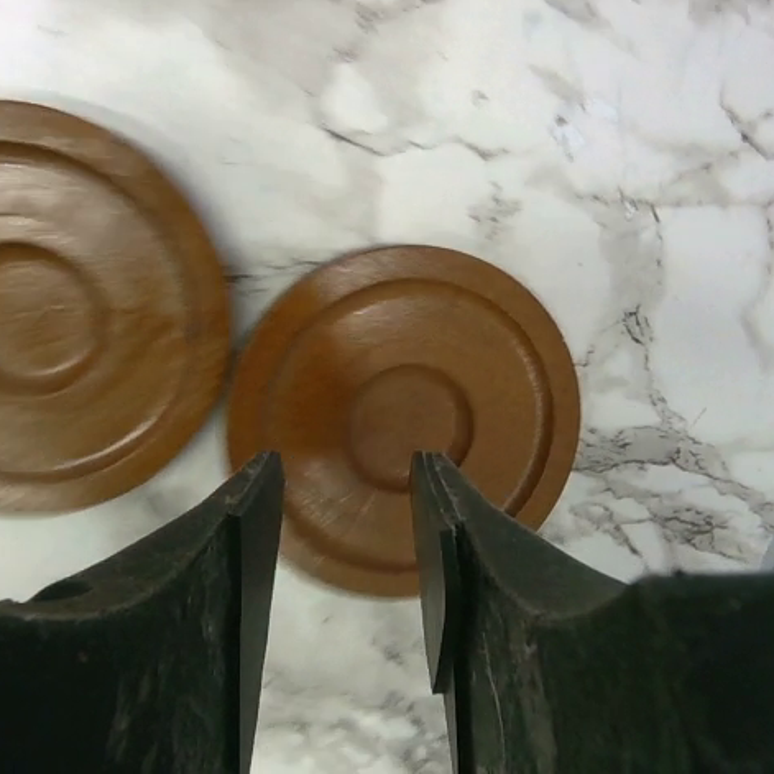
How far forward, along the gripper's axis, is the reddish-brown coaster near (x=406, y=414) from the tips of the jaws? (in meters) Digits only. 0.036
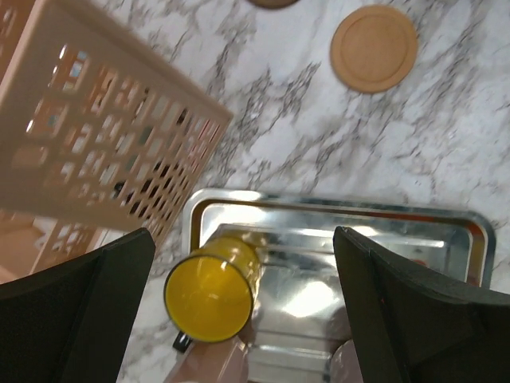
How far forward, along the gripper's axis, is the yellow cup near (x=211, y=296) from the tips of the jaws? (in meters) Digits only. 0.042
